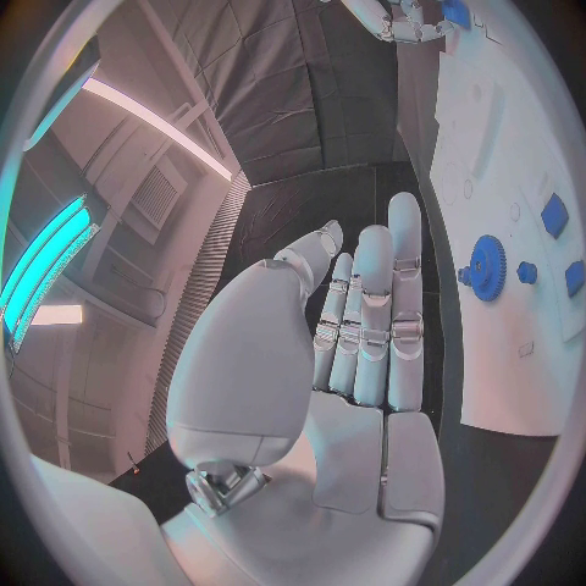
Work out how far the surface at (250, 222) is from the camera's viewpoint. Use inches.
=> It's about 52.4 inches away.
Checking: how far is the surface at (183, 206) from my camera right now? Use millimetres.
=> It's roughly 1842 millimetres from the lens.
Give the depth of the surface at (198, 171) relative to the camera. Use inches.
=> 76.7 inches, roughly.
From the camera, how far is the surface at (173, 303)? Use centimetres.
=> Around 150.8 centimetres.
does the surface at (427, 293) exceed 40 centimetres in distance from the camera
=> yes
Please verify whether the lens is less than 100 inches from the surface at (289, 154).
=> yes
